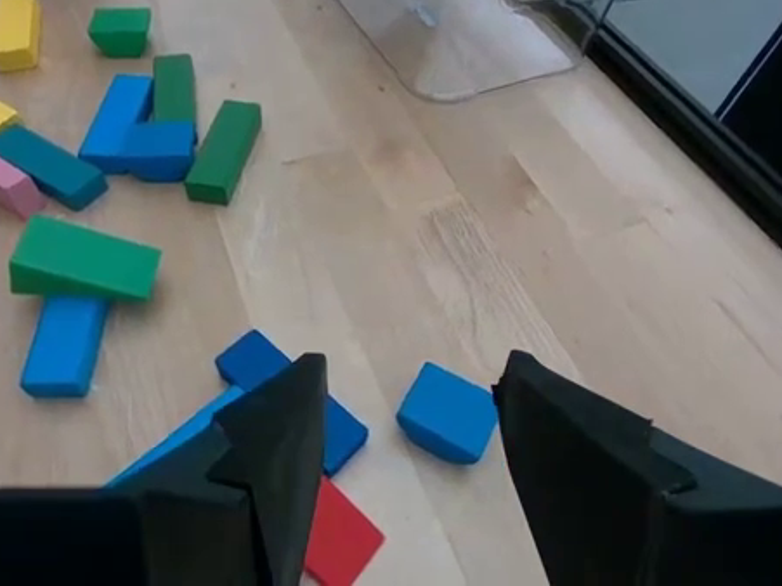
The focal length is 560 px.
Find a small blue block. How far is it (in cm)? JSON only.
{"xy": [446, 413], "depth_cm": 23.5}
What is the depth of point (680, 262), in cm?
31.6
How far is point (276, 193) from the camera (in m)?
0.33
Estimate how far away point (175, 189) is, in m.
0.33
